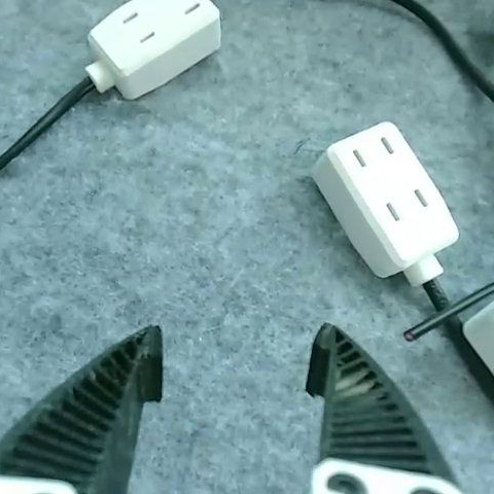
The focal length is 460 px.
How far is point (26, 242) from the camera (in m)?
0.168
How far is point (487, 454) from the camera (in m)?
0.153
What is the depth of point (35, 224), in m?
0.171
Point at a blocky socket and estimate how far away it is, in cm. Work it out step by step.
Pixel: (386, 195)
Endpoints: (346, 138), (433, 278)
Size in pixels = √((433 − 346)² + (278 − 138)²) = 165 px
Physical size ≈ 5.8 cm
Distance = focal length × physical size / size in pixels = 460 × 5.8 / 165 = 16.2 cm
